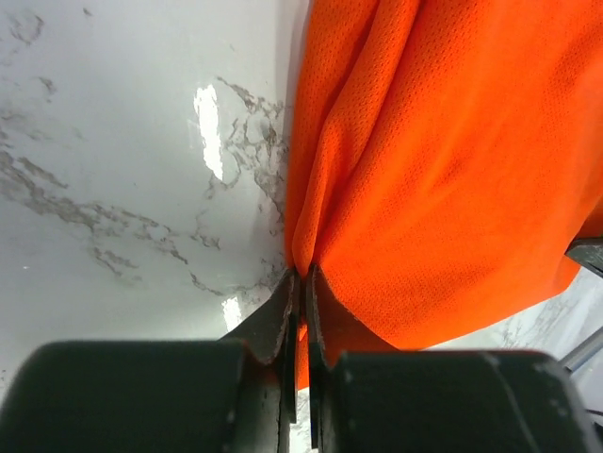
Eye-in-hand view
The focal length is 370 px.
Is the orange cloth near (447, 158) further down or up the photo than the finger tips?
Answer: up
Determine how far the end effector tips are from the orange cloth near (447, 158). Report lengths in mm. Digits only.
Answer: 76
